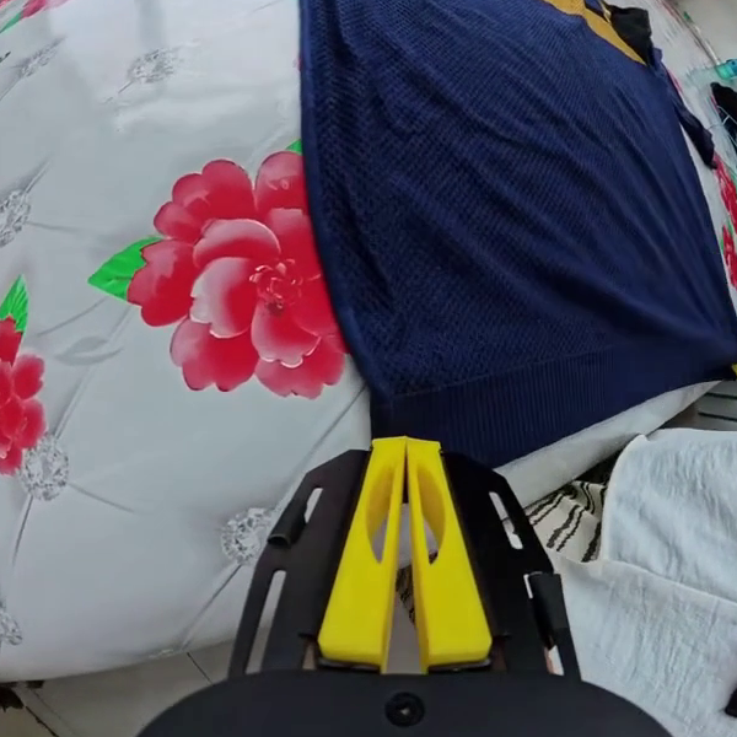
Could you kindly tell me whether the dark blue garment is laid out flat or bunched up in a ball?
Laid out flat
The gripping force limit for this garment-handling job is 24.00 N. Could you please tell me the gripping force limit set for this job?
24.00 N
Would you say the dark blue shirt at (495, 186) is behind the point at (240, 520), depth-wise, from the camera's view?
Yes
Depth to the point at (141, 435), please. Measure in centimeters. Reply in plain English.
The depth is 15.2 centimetres.
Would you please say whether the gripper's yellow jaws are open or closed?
Closed at the tips
If I drew a straight line from the point at (257, 151) to the dark blue shirt at (495, 186), how long would it be, in centimeters? Reply in plain English.
Roughly 15.1 centimetres.
From this vantage point, how far off is the point at (211, 587), in centimeters? Reply in plain English.
Roughly 15.4 centimetres from the viewpoint.
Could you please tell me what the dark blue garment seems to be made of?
It seems to be made of a knitted fabric.
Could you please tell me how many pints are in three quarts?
6 pints
